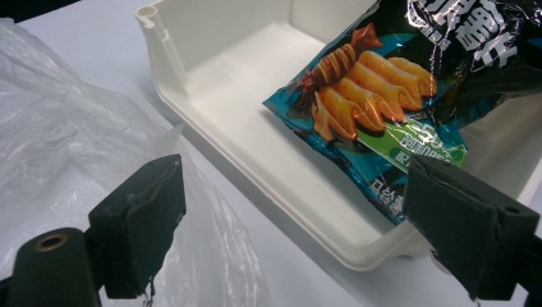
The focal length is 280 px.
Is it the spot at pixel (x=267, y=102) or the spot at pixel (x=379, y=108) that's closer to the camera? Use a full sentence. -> Of the spot at pixel (x=267, y=102) and the spot at pixel (x=379, y=108), nearest the camera position is the spot at pixel (x=379, y=108).
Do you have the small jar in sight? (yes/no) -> no
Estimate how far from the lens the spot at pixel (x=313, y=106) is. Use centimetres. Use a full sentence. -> From the lens, the spot at pixel (x=313, y=106) is about 21.2 centimeters away.
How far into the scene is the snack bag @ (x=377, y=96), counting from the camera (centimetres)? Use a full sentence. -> From the lens, the snack bag @ (x=377, y=96) is about 18.3 centimeters away.
